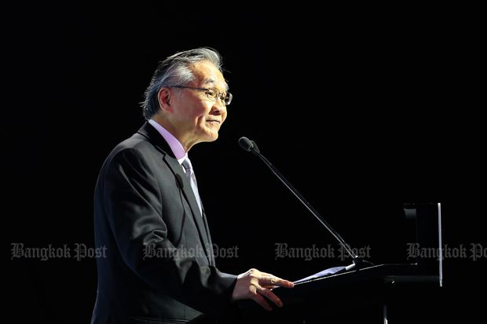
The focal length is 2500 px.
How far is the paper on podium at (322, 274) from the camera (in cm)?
559.3
